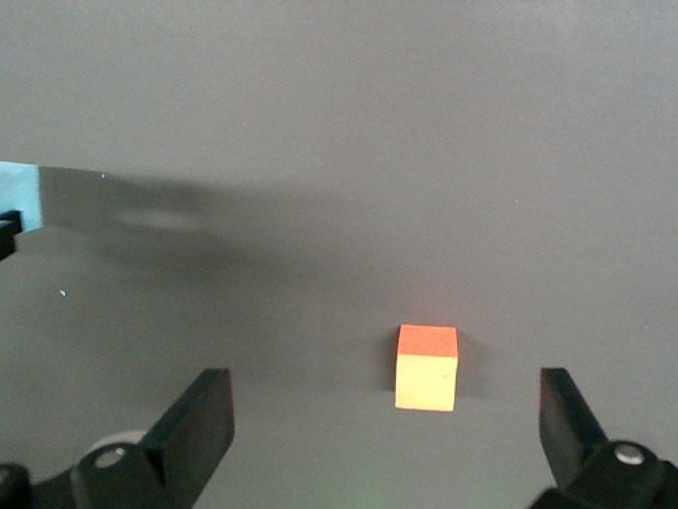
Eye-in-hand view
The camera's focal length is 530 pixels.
<question>If this photo were placed immediately to the left of another photo, would the blue block at (4, 186) be closer to the join than to this photo's outer edge?</question>
<answer>no</answer>
<question>If a level laser beam moves upward across the image from its bottom, which of the orange block at (426, 369) or the blue block at (4, 186) does it cross first?</question>
<answer>the orange block</answer>
<question>Were the blue block at (4, 186) and the orange block at (426, 369) swapped, would the camera then see the orange block at (426, 369) to the left or right of the blue block at (4, 186)?</question>
<answer>left</answer>
<question>Suppose a haze effect is added that grows stronger toward the top of the picture; which of the blue block at (4, 186) or the orange block at (426, 369) looks hazier?</question>
<answer>the blue block</answer>
